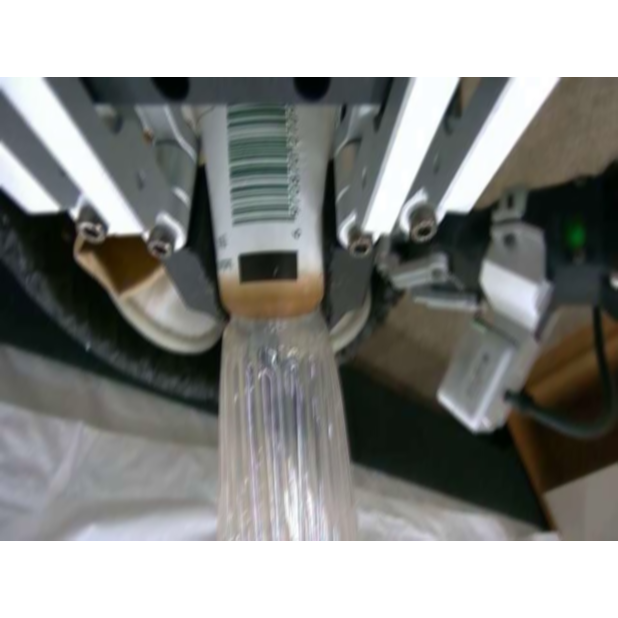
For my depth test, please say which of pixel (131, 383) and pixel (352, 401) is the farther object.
pixel (352, 401)
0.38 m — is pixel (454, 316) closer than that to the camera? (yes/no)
no
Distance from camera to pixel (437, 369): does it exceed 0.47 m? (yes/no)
yes
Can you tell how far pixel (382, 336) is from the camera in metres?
0.856 m
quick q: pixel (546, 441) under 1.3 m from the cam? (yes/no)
yes
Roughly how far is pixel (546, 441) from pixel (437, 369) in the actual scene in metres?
0.401 m
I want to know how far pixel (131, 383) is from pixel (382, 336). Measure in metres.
0.646 m
